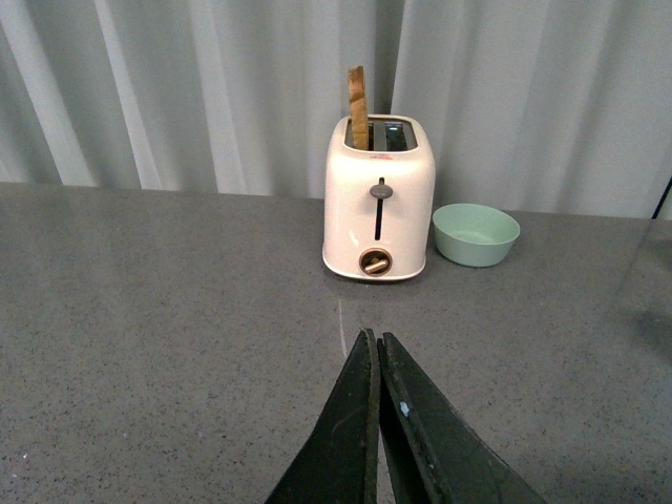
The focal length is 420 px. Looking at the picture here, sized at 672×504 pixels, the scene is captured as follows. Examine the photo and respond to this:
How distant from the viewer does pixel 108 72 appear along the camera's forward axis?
676 millimetres

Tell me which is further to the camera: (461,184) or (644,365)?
(461,184)

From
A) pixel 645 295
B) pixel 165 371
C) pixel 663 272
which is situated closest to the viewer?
pixel 165 371

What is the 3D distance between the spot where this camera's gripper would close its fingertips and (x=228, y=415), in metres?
0.310

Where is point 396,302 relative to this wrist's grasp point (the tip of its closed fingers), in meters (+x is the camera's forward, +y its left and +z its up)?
(0.410, -0.065, -0.033)

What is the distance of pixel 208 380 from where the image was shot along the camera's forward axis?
403 mm

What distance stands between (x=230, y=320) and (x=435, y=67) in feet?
1.548

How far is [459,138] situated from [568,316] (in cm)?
33.6

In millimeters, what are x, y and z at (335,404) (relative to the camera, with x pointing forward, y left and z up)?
(73, 0, -25)

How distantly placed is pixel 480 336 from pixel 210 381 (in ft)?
0.946

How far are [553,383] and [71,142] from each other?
82.8 centimetres

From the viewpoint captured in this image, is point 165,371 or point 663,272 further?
point 663,272

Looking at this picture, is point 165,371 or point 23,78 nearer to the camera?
point 165,371

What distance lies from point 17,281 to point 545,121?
79.4 centimetres

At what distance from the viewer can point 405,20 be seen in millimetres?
573

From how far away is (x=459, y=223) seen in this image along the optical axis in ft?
2.137

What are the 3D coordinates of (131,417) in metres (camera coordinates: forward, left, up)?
(0.367, 0.180, -0.141)

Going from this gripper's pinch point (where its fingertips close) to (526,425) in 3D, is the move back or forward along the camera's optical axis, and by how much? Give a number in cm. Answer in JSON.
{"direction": "forward", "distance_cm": 26.2}

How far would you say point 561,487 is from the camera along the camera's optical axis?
1.042 ft

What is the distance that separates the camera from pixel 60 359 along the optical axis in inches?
16.73

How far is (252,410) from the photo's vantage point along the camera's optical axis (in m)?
0.375

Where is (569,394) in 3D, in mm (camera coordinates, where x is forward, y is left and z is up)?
(394, -222, -129)

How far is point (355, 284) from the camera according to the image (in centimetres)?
54.3

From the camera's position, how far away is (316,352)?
1.435ft

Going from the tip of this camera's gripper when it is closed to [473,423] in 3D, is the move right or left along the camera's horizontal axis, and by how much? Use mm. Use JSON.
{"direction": "right", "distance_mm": 112}

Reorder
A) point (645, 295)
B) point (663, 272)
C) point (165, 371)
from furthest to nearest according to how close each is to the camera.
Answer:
point (663, 272) → point (645, 295) → point (165, 371)

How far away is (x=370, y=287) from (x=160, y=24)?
0.517 m
